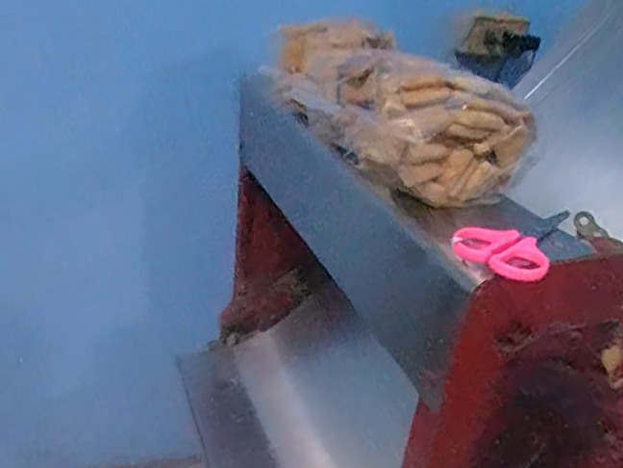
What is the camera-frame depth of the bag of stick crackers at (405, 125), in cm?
57.2
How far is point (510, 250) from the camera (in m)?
0.45
